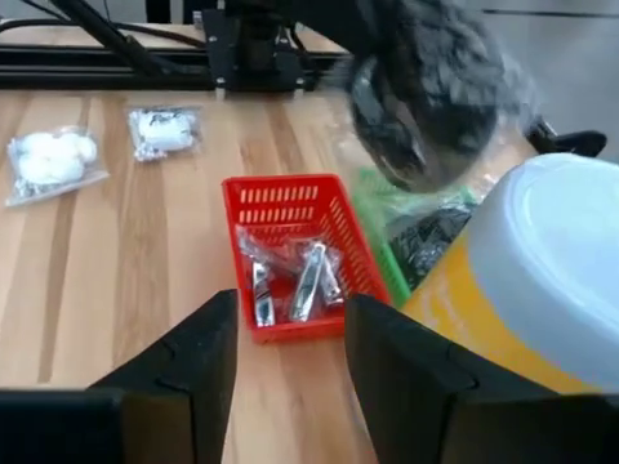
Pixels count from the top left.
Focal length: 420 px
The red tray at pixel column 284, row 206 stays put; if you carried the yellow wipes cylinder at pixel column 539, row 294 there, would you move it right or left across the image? left
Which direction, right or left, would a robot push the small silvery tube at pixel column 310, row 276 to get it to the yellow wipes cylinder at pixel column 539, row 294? right
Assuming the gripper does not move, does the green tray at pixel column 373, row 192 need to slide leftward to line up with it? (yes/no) yes
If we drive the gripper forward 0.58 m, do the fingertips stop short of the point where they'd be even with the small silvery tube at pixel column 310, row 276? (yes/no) no
